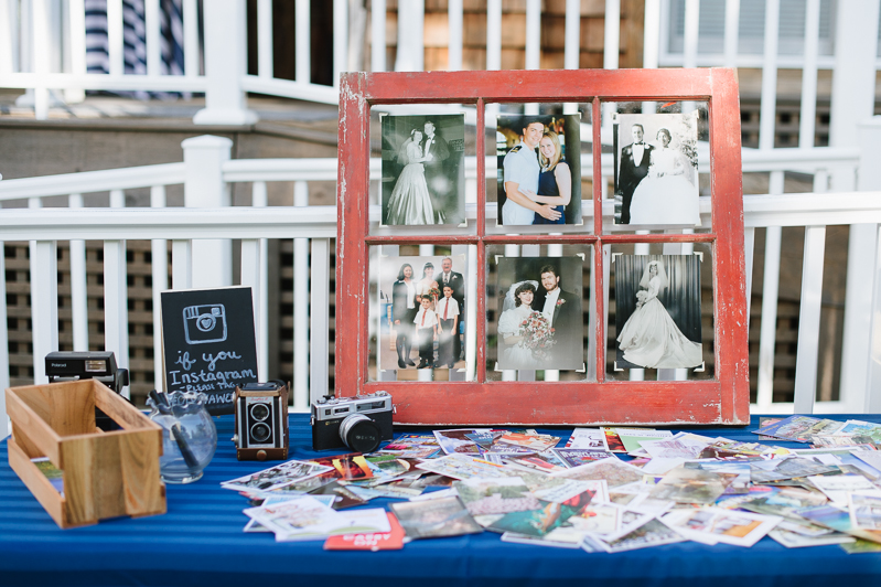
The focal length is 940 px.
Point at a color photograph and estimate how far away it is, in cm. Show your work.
Location: (539, 169)
Edges: (538, 116), (539, 224)
Size in pixels = √((539 − 538)² + (224 − 116)²) = 108 px
Real size ≈ 19.0 cm
Distance from the camera = focal length × real size / size in pixels = 940 × 19.0 / 108 = 165.4 cm
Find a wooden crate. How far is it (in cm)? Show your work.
Location: (85, 452)
Edges: (7, 394), (164, 510)
Size in pixels = √((164 − 7)² + (510 − 394)²) = 195 px
Real size ≈ 26.5 cm
Distance from the camera = focal length × real size / size in pixels = 940 × 26.5 / 195 = 127.7 cm
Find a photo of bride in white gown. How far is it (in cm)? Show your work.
Location: (656, 328)
Edges: (645, 267), (664, 367)
Size in pixels = √((664 − 645)² + (367 − 267)²) = 102 px
Real size ≈ 18.0 cm
Distance from the camera = focal length × real size / size in pixels = 940 × 18.0 / 102 = 165.9 cm
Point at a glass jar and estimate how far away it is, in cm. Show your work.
Location: (183, 435)
Edges: (180, 392), (189, 482)
Size in pixels = √((189 − 180)² + (482 − 392)²) = 90 px
Real size ≈ 13.4 cm
Distance from the camera = focal length × real size / size in pixels = 940 × 13.4 / 90 = 140.0 cm
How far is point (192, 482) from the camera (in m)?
1.386
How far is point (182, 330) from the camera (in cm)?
162.1
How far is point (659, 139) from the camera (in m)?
1.662
